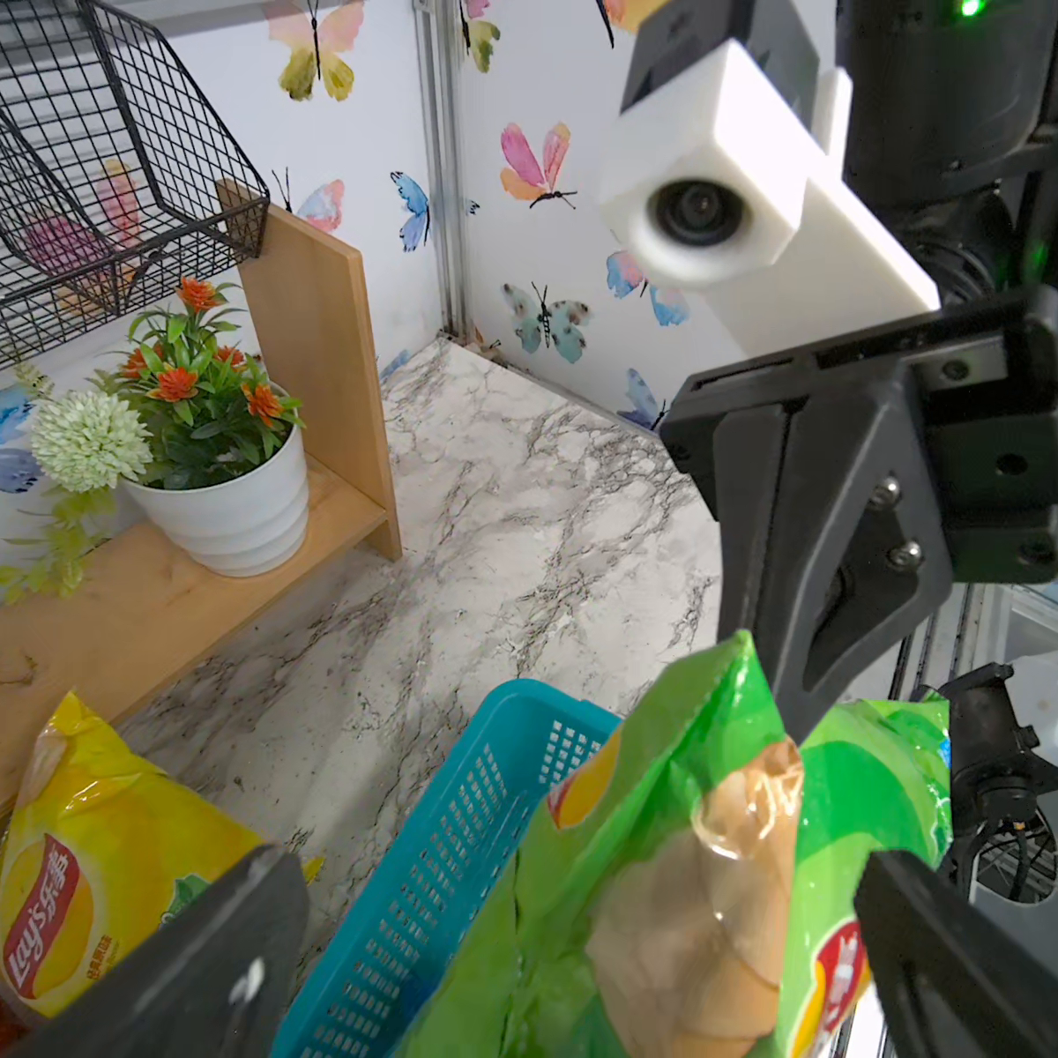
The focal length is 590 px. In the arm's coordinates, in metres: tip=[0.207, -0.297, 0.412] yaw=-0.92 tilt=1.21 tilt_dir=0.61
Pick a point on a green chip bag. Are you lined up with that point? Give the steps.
Green chip bag: pixel (721, 967)
Where the gripper would land if lowered straight down: (570, 901)
Gap right in the picture ≈ 0.025 m
Gap up in the picture ≈ -0.010 m
Picture right, in the arm's axes = (cos(yaw), sin(yaw)) = (cos(-0.92), sin(-0.92)) = (0.606, -0.796)
Picture up, in the arm's axes = (-sin(yaw), cos(yaw)) = (0.796, 0.606)
Move = gap right × picture right + gap up × picture up = 0.025 × (0.606, -0.796) + (-0.010) × (0.796, 0.606) = (0.007, -0.026) m
New position = tip + move = (0.207, -0.297) + (0.007, -0.026) = (0.214, -0.323) m
Distance to move = √(0.007² + (-0.026)²) = 0.027 m
Lined up (within 0.02 m)? 0.027 ≥ 0.02, so no
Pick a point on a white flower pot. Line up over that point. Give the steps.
White flower pot: pixel (239, 523)
Where the gripper would land if lowered straight down: (570, 901)
Gap right in the picture ≈ -0.227 m
Gap up in the picture ≈ 0.277 m
Picture right, in the arm's axes = (cos(yaw), sin(yaw)) = (cos(-0.92), sin(-0.92)) = (0.606, -0.796)
Picture up, in the arm's axes = (-sin(yaw), cos(yaw)) = (0.796, 0.606)
Move = gap right × picture right + gap up × picture up = -0.227 × (0.606, -0.796) + 0.277 × (0.796, 0.606) = (0.083, 0.349) m
New position = tip + move = (0.207, -0.297) + (0.083, 0.349) = (0.290, 0.052) m
Distance to move = √(0.083² + 0.349²) = 0.359 m
Lined up to begin with (within 0.02 m)? 0.359 ≥ 0.02, so no
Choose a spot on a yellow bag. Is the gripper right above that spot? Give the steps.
Yellow bag: pixel (115, 846)
Where the gripper would land if lowered straight down: (570, 901)
Gap right in the picture ≈ -0.232 m
Gap up in the picture ≈ 0.078 m
Picture right, in the arm's axes = (cos(yaw), sin(yaw)) = (cos(-0.92), sin(-0.92)) = (0.606, -0.796)
Picture up, in the arm's axes = (-sin(yaw), cos(yaw)) = (0.796, 0.606)
Move = gap right × picture right + gap up × picture up = -0.232 × (0.606, -0.796) + 0.078 × (0.796, 0.606) = (-0.079, 0.232) m
New position = tip + move = (0.207, -0.297) + (-0.079, 0.232) = (0.128, -0.065) m
Distance to move = √((-0.079)² + 0.232²) = 0.245 m
Lined up (within 0.02 m)? 0.245 ≥ 0.02, so no
